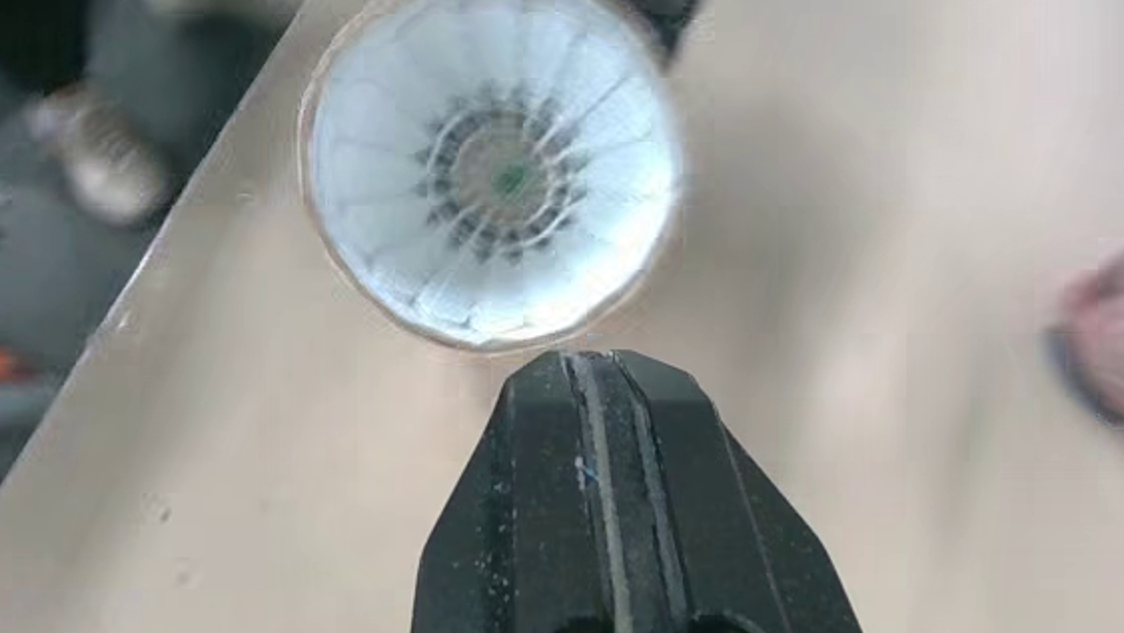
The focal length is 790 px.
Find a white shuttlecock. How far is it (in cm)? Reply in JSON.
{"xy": [494, 152], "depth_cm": 19.0}
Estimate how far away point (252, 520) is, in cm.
22.0
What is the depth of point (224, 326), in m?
0.243
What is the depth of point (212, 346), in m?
0.240
